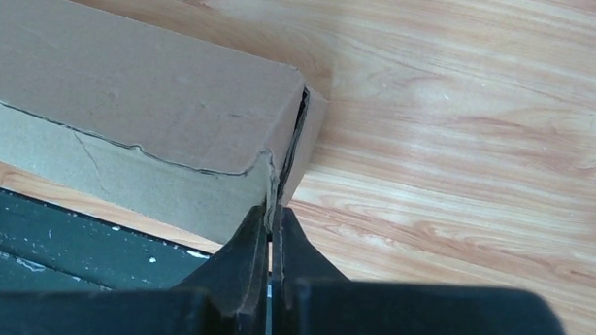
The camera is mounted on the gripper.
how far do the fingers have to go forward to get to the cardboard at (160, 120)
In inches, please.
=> 0.6 in
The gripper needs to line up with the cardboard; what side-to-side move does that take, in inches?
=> Left: 1.2 in
